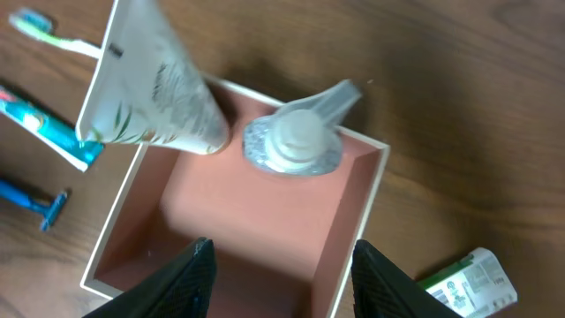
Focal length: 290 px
Which way does the white Pantene tube travel if it's shoved inward, toward the photo's middle, left or right? right
In a mirror-image copy of the picture, is the white Pantene tube farther right than the bottle at column 287, row 136? yes
